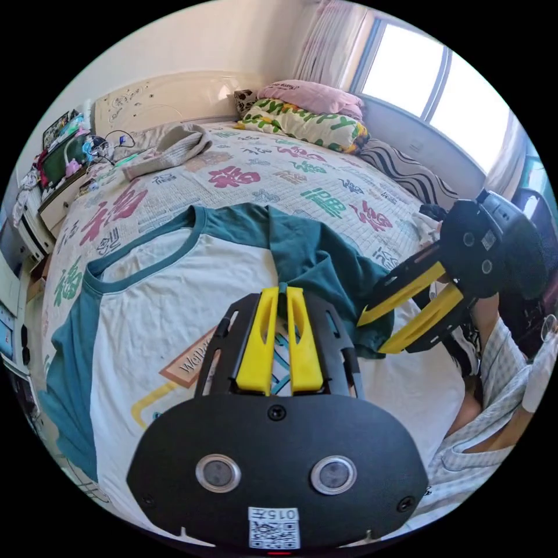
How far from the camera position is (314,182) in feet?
1.354

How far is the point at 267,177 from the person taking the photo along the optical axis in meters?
0.391

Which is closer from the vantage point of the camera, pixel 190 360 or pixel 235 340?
pixel 235 340

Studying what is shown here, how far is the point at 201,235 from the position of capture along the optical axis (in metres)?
0.236

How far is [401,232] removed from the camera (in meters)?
0.392

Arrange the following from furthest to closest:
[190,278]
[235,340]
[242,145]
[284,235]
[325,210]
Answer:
[242,145], [325,210], [284,235], [190,278], [235,340]

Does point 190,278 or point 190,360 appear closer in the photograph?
point 190,360

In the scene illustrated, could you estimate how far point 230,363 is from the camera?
2.63 inches

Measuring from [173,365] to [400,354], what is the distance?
0.306 meters

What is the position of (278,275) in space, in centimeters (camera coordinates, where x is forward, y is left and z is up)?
(22.5, 0.5, 1.2)

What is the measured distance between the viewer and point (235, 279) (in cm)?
20.9

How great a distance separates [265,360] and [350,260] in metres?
0.205

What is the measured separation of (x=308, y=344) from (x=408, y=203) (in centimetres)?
90.1

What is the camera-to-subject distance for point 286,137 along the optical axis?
0.829 metres

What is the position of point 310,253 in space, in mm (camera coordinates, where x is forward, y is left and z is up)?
(240, -42, 45)

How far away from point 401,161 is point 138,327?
1506mm

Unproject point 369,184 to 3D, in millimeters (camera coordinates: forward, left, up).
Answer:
(547, -361, 412)

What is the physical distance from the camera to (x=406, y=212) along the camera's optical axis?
0.505 meters

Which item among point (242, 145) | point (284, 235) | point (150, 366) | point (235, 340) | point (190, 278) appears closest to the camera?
point (235, 340)

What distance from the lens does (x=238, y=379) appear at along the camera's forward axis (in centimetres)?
6.1

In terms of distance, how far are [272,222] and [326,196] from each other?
21.4cm

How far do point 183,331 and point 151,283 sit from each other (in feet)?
0.271

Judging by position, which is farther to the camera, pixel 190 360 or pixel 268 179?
pixel 268 179
